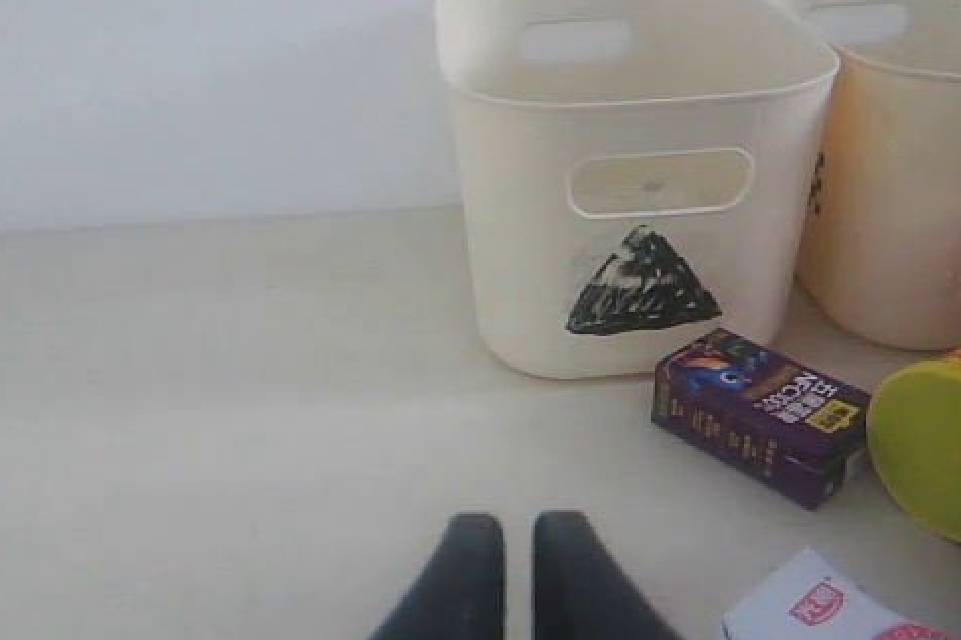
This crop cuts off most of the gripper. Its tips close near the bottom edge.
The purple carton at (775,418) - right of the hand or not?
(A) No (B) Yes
(B)
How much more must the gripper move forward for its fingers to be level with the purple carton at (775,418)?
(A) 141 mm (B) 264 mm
(B)
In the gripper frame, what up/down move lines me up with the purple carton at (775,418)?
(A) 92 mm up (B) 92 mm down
(B)
